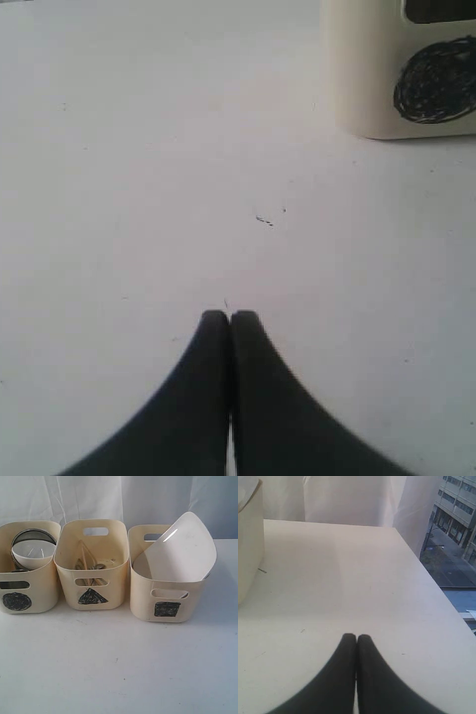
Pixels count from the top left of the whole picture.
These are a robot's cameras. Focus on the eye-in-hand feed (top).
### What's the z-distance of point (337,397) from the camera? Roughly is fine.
That's 17 cm.

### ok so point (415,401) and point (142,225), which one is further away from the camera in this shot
Point (142,225) is further.

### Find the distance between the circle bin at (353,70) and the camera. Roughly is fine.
The circle bin at (353,70) sits about 22 cm away.

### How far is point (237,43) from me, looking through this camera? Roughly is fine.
Roughly 32 cm from the viewpoint.

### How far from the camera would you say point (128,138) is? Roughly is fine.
Approximately 27 cm.

